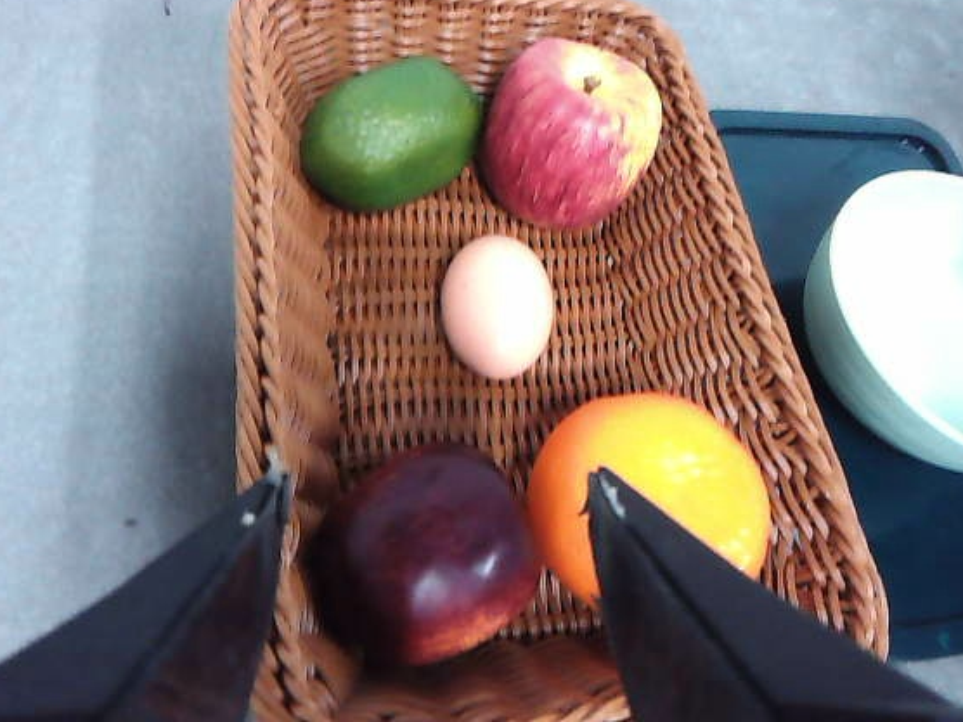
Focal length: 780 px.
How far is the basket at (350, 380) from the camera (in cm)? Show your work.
True size: about 19.7 cm
Opposite edges: (237, 348), (788, 338)
Size in the image = sqrt((788 - 237)^2 + (348 - 338)^2) = 551 px
Depth = focal length * true size / size in the image = 780 * 19.7 / 551 = 27.9 cm
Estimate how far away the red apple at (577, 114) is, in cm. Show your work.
True size: about 7.4 cm
Opposite edges: (541, 223), (599, 49)
Size in the image = sqrt((599 - 541)^2 + (223 - 49)^2) = 183 px
Depth = focal length * true size / size in the image = 780 * 7.4 / 183 = 31.5 cm
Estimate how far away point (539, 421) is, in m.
0.313
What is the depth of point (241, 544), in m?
0.100
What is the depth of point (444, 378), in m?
0.313
